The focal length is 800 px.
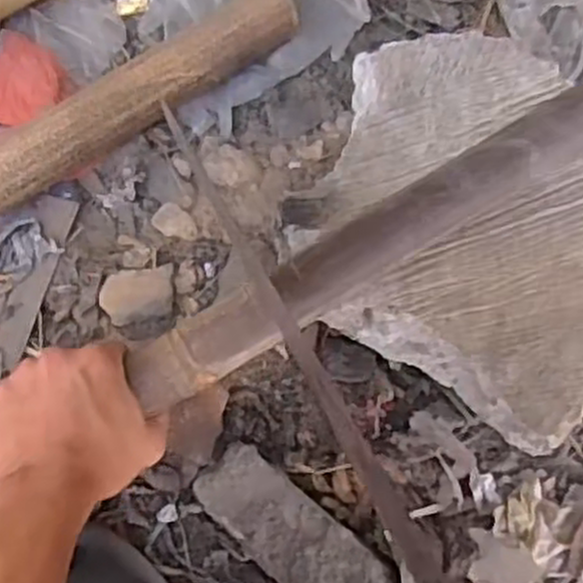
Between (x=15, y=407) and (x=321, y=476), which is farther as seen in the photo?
(x=321, y=476)

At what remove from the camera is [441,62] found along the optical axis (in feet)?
1.937

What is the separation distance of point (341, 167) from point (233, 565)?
0.298 meters

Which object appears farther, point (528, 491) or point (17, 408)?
point (528, 491)

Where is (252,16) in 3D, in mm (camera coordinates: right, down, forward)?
(-29, -202, 595)

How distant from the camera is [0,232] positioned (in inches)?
23.86

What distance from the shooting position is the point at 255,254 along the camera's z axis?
24.49 inches

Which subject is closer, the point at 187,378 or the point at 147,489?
the point at 187,378

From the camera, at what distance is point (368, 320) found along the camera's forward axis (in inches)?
22.69

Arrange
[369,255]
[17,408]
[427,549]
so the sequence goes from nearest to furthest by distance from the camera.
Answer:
[17,408]
[369,255]
[427,549]

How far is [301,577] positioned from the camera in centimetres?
55.5

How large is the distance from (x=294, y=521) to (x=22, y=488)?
0.663 feet

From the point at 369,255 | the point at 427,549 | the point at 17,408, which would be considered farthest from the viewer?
the point at 427,549

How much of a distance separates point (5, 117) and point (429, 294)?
1.134ft

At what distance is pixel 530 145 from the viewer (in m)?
0.529

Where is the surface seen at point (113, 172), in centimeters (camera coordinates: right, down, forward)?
(-13.9, -9.2, 62.3)

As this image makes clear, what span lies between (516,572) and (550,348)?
0.163 m

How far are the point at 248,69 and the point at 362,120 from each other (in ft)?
0.367

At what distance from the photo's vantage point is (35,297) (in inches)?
23.49

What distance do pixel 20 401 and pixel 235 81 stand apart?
0.999 feet

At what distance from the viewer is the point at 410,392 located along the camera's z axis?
0.615m

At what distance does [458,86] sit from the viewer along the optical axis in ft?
1.945

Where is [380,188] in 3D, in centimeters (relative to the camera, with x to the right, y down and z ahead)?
(6.3, -7.3, 57.7)
